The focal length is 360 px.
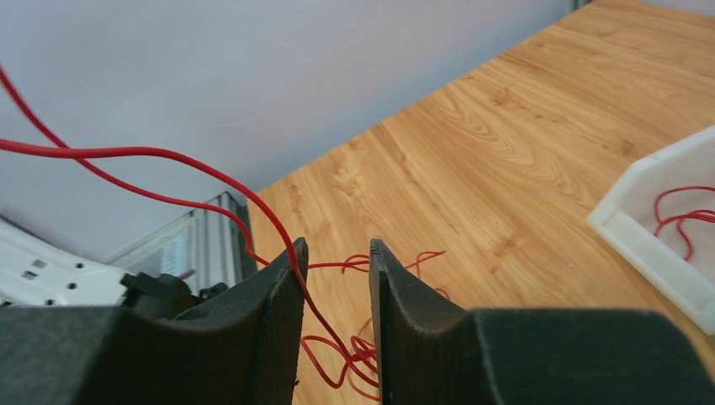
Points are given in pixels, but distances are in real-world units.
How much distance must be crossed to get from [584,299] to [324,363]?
258 mm

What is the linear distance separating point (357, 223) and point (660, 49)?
467 millimetres

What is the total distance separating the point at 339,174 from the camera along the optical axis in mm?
575

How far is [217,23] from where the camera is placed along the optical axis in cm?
50.3

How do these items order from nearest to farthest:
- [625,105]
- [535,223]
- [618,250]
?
[618,250] < [535,223] < [625,105]

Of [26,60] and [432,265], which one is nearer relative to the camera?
[432,265]

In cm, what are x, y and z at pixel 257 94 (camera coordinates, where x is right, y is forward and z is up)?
(-15.4, 57.8, 17.0)

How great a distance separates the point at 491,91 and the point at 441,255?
0.301m

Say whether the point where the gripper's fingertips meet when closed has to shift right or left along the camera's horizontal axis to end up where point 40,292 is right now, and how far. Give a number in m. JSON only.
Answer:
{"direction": "left", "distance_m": 0.250}

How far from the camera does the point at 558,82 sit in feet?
1.693

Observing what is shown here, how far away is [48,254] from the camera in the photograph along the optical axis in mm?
306

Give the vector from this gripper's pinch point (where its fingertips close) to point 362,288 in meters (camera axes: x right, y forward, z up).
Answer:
(0.015, 0.270, -0.083)

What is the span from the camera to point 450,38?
0.614m

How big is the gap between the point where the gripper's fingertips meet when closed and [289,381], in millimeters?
60

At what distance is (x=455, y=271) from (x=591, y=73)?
0.355m

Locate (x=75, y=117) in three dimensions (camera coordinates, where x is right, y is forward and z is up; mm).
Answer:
(-404, 520, 120)

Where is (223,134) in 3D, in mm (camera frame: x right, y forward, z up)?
(-217, 602, 109)

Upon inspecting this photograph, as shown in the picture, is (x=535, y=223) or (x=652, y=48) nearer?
(x=535, y=223)

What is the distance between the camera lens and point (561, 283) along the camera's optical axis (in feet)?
1.111

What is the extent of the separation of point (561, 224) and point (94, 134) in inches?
25.29

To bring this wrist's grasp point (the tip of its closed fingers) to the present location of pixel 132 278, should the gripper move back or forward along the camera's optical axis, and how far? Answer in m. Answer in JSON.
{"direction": "forward", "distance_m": 0.185}

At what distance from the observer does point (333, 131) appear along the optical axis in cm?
65.4

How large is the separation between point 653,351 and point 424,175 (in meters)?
0.476

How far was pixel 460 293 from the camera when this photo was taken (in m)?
0.371

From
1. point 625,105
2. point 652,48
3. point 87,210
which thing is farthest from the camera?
point 87,210

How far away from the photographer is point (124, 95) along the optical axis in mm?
522

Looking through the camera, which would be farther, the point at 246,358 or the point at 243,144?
the point at 243,144
